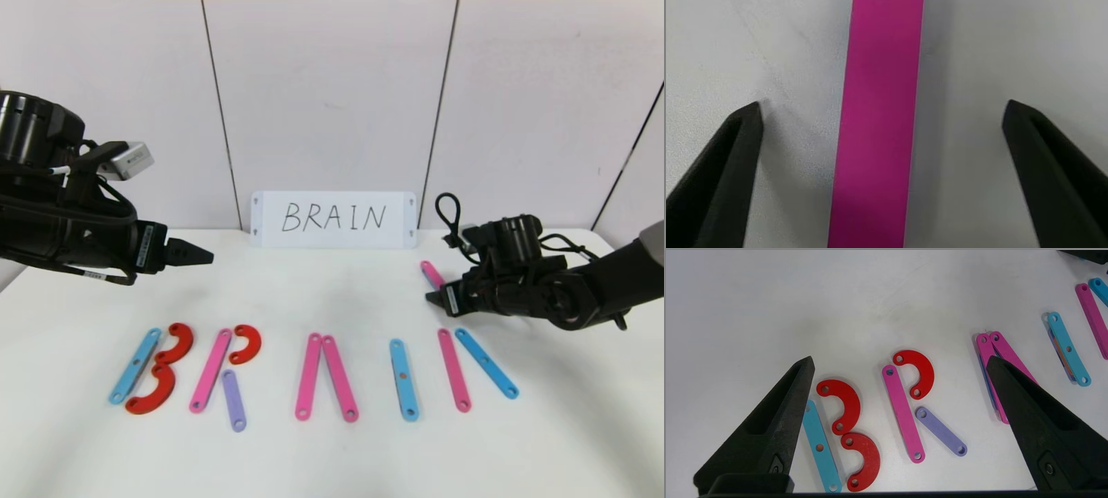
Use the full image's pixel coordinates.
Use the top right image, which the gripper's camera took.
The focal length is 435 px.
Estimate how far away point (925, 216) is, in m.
0.13
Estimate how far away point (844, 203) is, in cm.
11.1
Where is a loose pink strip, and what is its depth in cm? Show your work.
Pixel: (881, 91)
Endpoints: (842, 97), (915, 104)
Span in pixels = √((915 − 842)² + (104 − 97)²) = 73 px
Actual span ≈ 1.9 cm
Distance from the camera = focal length × actual span ÷ span in pixels = 435 × 1.9 ÷ 73 = 11.3 cm
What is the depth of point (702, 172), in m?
0.10
